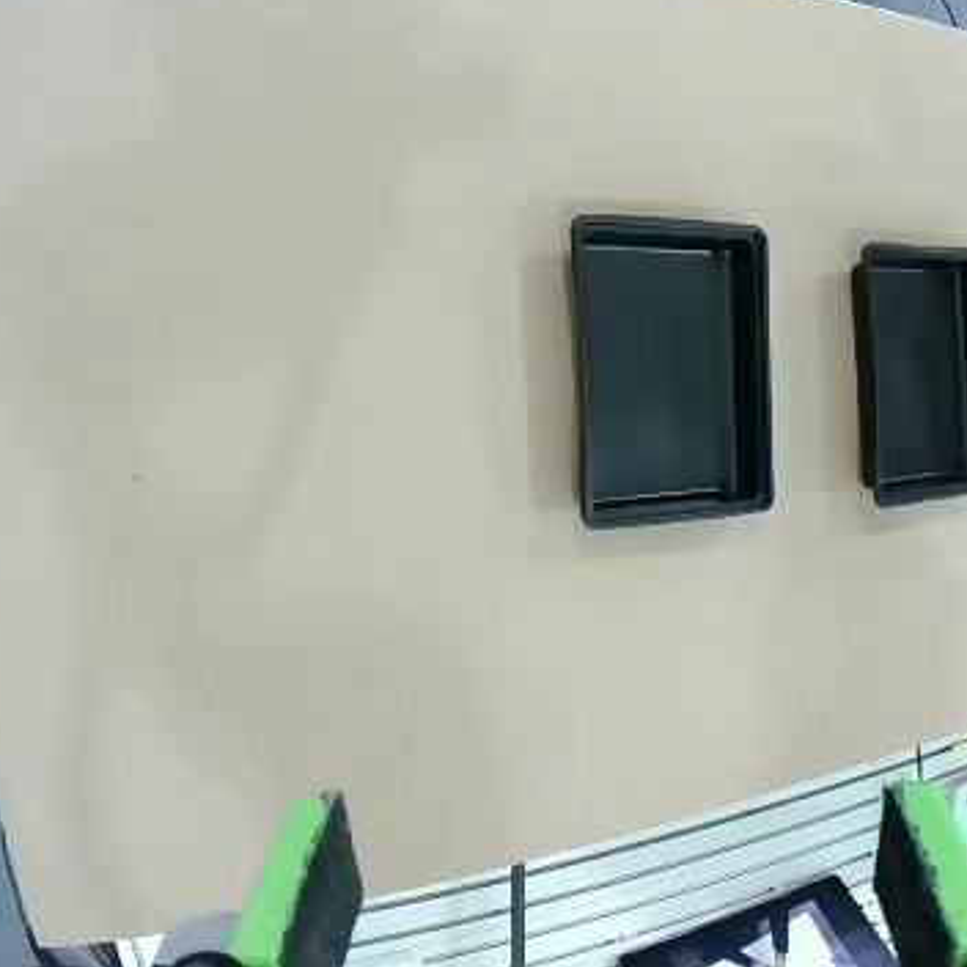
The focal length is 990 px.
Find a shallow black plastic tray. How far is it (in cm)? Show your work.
Position in the image: (924, 300)
Edge pixels: (921, 248), (935, 495)
Span in the image = √((935 − 921)² + (495 − 248)²) = 247 px
Actual span ≈ 18.8 cm
Depth = focal length × actual span / span in the image = 990 × 18.8 / 247 = 75.4 cm
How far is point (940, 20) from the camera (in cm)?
188.6
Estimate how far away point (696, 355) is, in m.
0.645
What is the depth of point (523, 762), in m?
0.614
